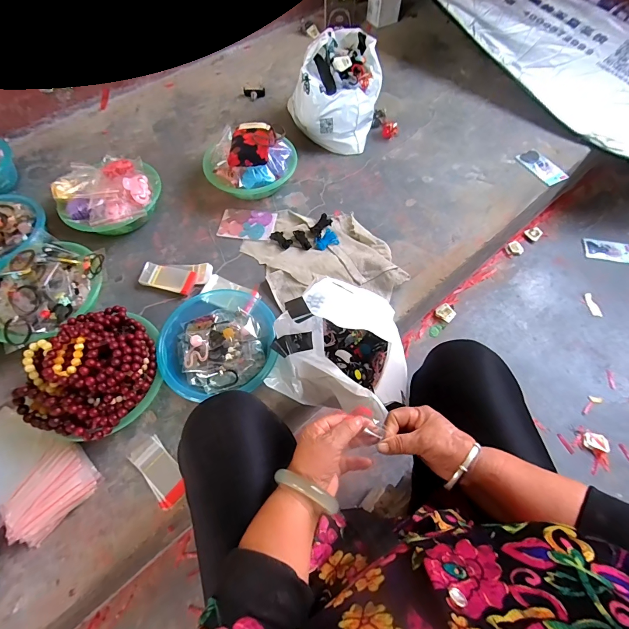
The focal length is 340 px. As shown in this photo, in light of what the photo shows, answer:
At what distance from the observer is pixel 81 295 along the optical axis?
2.354 feet

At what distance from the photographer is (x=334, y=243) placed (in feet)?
2.820

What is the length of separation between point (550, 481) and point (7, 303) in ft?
3.027

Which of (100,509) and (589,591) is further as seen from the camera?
(100,509)

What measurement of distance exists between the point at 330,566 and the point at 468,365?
1.012 ft

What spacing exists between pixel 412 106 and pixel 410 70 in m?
0.292

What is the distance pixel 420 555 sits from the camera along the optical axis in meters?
0.262

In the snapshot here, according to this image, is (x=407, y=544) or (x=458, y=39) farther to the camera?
(x=458, y=39)

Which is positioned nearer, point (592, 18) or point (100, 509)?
point (100, 509)

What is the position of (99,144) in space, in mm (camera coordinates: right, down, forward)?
(-653, -515, 1041)

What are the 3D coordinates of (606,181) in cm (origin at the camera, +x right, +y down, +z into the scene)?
(104.6, -47.5, 122.9)

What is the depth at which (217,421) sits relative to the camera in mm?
409

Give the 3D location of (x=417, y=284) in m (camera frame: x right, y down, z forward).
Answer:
(0.245, -0.070, 0.812)

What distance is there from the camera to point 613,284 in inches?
41.30

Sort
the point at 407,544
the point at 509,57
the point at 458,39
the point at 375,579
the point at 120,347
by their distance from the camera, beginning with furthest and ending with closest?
1. the point at 458,39
2. the point at 509,57
3. the point at 120,347
4. the point at 407,544
5. the point at 375,579

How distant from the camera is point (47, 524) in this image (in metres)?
0.559

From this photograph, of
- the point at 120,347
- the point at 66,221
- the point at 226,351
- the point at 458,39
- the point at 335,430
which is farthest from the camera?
the point at 458,39

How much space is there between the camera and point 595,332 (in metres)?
0.969

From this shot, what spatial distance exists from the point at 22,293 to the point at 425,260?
0.866 metres

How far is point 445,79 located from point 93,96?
1218mm

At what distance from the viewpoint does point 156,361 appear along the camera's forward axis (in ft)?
2.104

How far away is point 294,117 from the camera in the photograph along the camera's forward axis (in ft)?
3.393

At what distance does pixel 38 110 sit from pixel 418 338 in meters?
1.350
